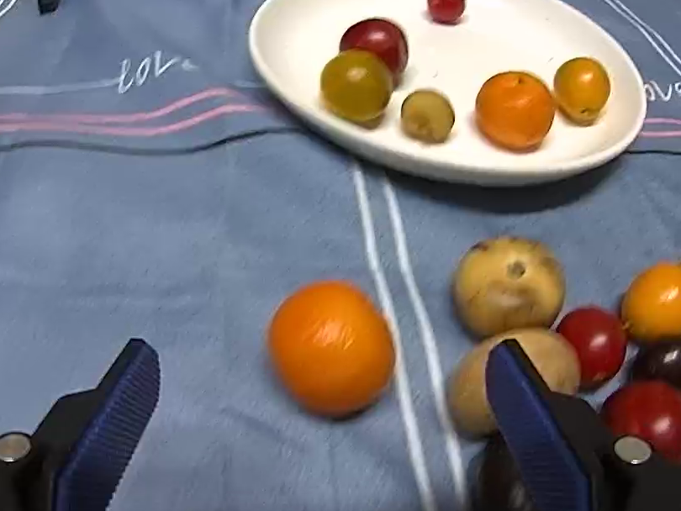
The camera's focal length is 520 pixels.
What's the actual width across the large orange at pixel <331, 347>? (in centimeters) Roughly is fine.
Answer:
4 cm.
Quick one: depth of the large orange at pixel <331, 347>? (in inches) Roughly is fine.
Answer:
6 in.
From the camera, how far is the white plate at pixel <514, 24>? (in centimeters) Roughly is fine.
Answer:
37 cm.
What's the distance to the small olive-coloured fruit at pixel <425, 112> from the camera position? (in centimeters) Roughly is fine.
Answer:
26 cm.
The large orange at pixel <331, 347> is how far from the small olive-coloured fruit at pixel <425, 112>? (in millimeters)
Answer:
149 mm.
